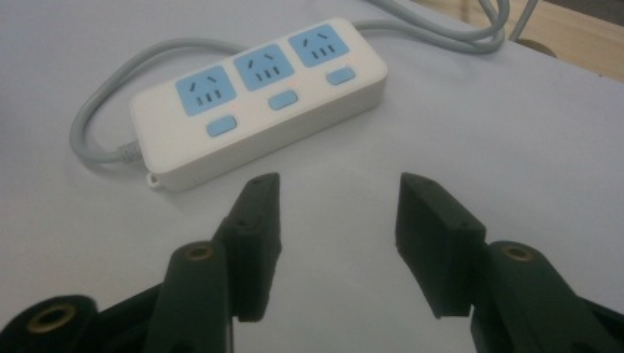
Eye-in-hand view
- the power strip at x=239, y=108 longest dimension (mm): 165
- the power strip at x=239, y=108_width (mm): 73
